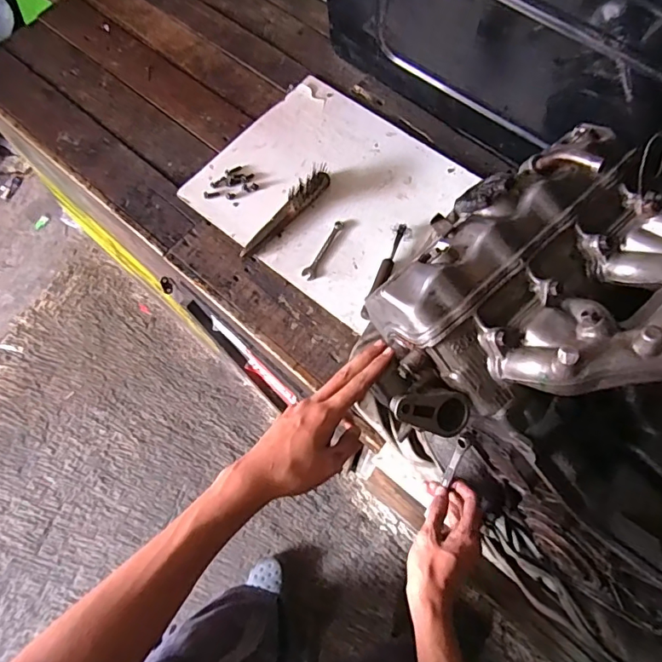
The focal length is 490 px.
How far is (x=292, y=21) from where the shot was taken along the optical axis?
1003 mm

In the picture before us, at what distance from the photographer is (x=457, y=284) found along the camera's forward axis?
1.483 feet

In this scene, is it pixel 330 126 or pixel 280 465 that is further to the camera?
pixel 330 126

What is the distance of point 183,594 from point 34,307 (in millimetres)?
1347

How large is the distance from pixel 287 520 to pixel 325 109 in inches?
38.44

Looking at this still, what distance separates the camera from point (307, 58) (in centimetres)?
96.2

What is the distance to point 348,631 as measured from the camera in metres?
1.20

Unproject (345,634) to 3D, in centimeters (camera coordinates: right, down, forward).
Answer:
(3.4, 70.9, 118.8)

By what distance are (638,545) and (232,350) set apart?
28.26 inches

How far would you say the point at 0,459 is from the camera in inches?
51.64

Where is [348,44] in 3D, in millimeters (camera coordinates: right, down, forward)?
(33, -549, 917)

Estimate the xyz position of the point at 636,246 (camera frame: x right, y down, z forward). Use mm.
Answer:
(286, -79, 455)

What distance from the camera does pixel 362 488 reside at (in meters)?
1.29

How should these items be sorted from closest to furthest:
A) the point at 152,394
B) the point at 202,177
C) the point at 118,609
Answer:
the point at 118,609
the point at 202,177
the point at 152,394

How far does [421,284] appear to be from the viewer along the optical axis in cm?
45.0

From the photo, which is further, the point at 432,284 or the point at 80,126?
the point at 80,126

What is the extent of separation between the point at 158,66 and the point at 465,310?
86.6cm

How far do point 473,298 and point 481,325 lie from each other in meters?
0.03

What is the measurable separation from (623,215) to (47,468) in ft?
4.62

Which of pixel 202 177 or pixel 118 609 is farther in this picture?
pixel 202 177

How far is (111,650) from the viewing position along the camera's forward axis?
358mm

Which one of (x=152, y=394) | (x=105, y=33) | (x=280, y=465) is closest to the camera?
(x=280, y=465)

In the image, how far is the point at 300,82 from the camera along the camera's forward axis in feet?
3.05
